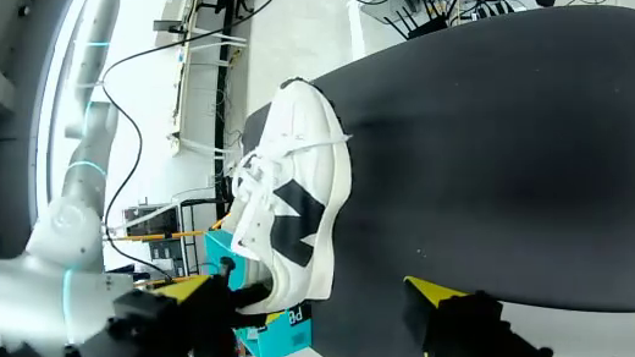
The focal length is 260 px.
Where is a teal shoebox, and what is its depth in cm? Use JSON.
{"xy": [287, 334], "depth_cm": 57.7}
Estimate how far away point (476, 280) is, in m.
0.292
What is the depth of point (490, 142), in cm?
27.3
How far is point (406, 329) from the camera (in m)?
0.391
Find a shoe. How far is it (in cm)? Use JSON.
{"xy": [292, 184], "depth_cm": 27.2}
